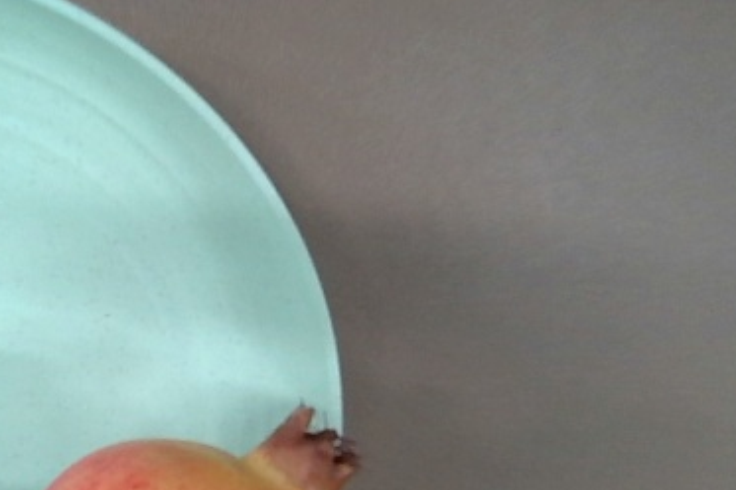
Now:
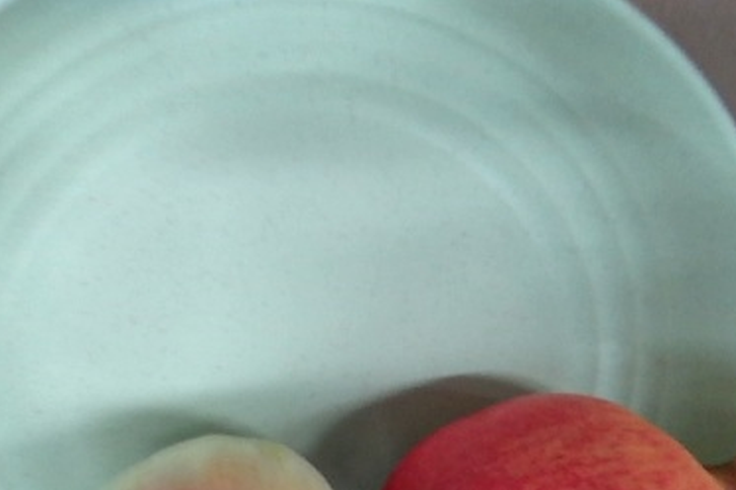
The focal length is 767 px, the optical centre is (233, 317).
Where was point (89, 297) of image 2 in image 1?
out of view
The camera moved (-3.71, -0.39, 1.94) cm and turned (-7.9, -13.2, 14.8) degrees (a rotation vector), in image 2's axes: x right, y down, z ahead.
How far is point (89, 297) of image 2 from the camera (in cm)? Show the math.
In image 1: out of view, so can't triangulate
Depth by eye ≈ 18.0 cm
